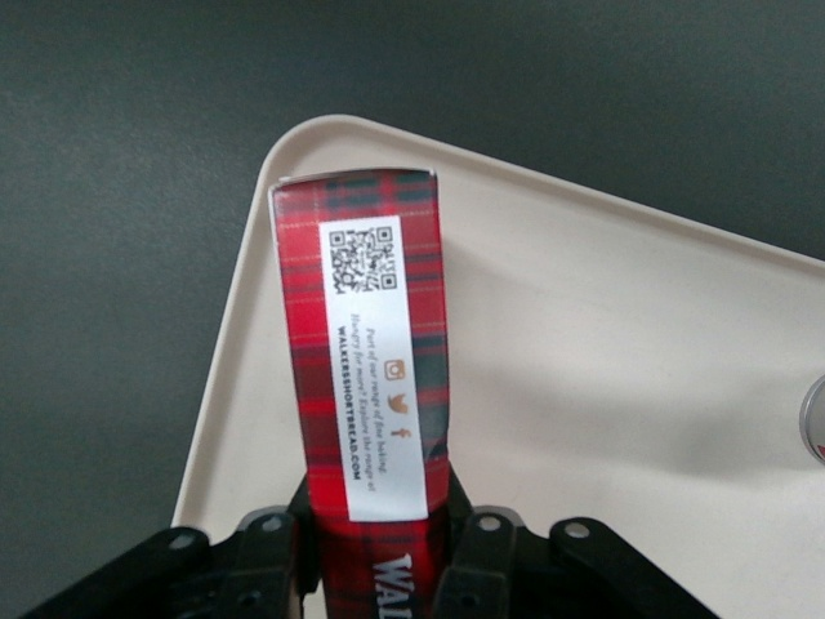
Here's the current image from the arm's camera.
direction to move the white label to reach the tray located at (637,351), left or right: right
the tray located at (637,351) is the destination; in depth from the camera, the white label goes farther
Looking at the image, the tray located at (637,351) is positioned relative to the white label in this vertical direction: down.
